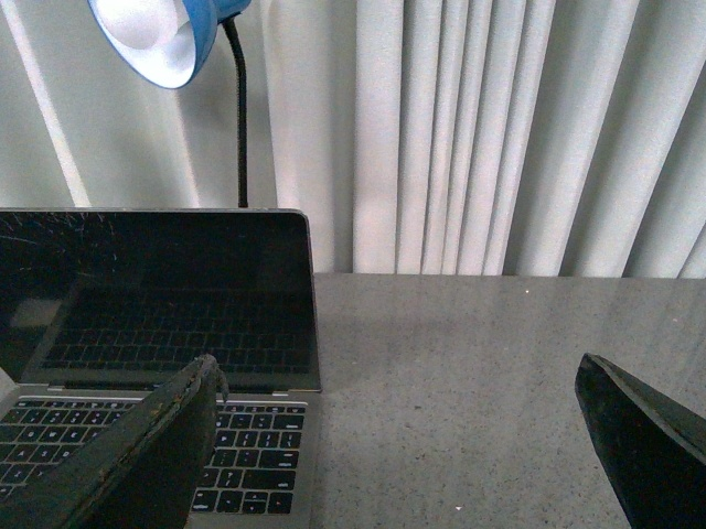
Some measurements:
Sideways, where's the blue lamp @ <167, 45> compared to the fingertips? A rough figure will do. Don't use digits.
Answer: six inches to the left
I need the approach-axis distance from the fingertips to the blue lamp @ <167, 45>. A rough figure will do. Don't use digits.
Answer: thirteen inches
